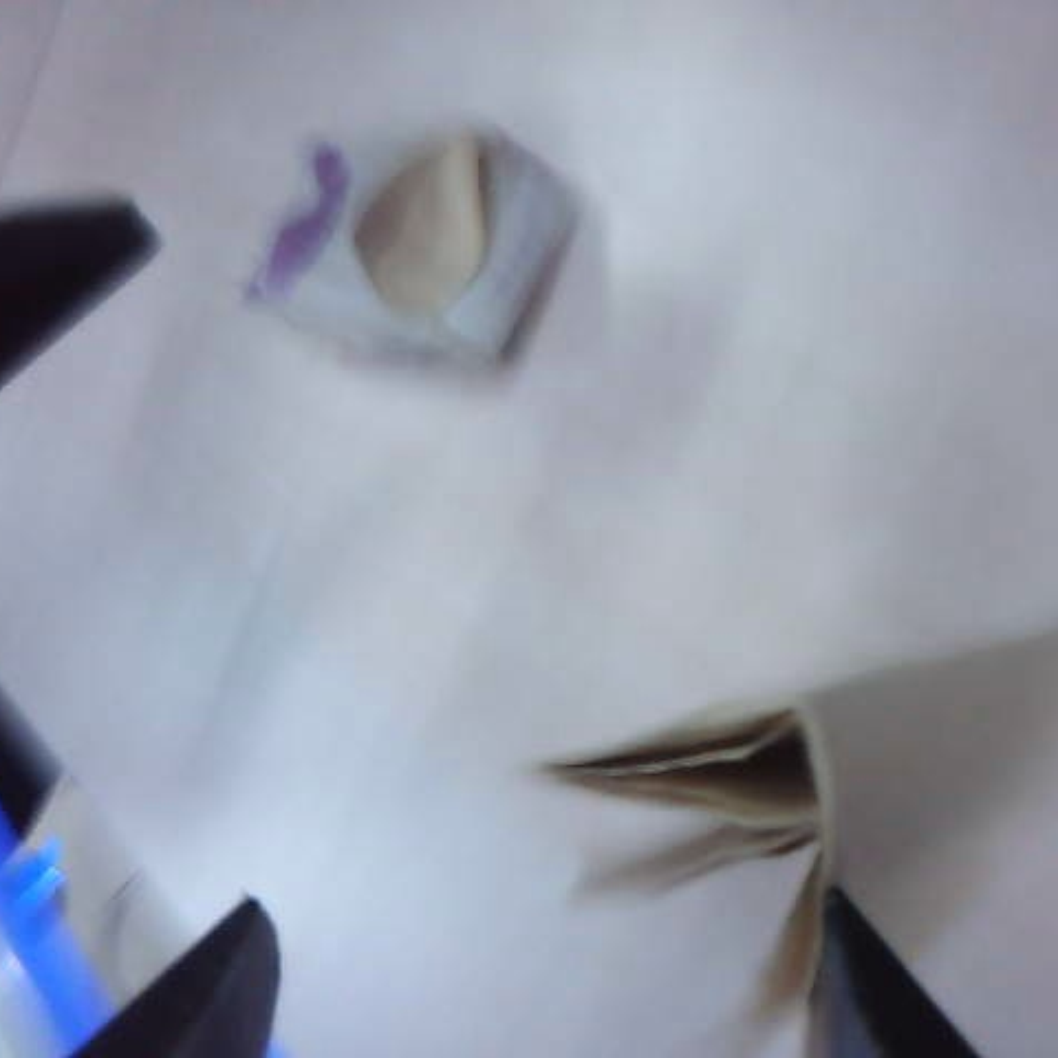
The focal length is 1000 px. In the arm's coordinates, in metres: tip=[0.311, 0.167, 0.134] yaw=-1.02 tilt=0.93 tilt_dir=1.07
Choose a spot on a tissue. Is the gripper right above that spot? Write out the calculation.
Tissue: at (814, 772)
Going straight down, the gripper lands at: (920, 848)
Gap right in the image ≈ -0.019 m
Gap up in the image ≈ 0.012 m
Image right, in the arm's axes = (cos(yaw), sin(yaw)) = (cos(-1.02), sin(-1.02)) = (0.523, -0.852)
Image up, in the arm's axes = (-sin(yaw), cos(yaw)) = (0.852, 0.523)
Move = gap right · image right + gap up · image up = -0.019 · (0.523, -0.852) + 0.012 · (0.852, 0.523) = (0.000, 0.022) m
New position = tip + move = (0.311, 0.167) + (0.000, 0.022) = (0.311, 0.189) m
Length of the move = √(0.000² + 0.022²) = 0.022 m
Lined up (within 0.02 m)? 0.022 ≥ 0.02, so no
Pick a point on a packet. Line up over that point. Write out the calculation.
Packet: at (419, 247)
Going straight down, the gripper lands at: (920, 848)
Gap right in the image ≈ -0.109 m
Gap up in the image ≈ 0.133 m
Image right, in the arm's axes = (cos(yaw), sin(yaw)) = (cos(-1.02), sin(-1.02)) = (0.523, -0.852)
Image up, in the arm's axes = (-sin(yaw), cos(yaw)) = (0.852, 0.523)
Move = gap right · image right + gap up · image up = -0.109 · (0.523, -0.852) + 0.133 · (0.852, 0.523) = (0.056, 0.162) m
New position = tip + move = (0.311, 0.167) + (0.056, 0.162) = (0.367, 0.329) m
Length of the move = √(0.056² + 0.162²) = 0.171 m
Lined up before the move (within 0.02 m)? 0.171 ≥ 0.02, so no
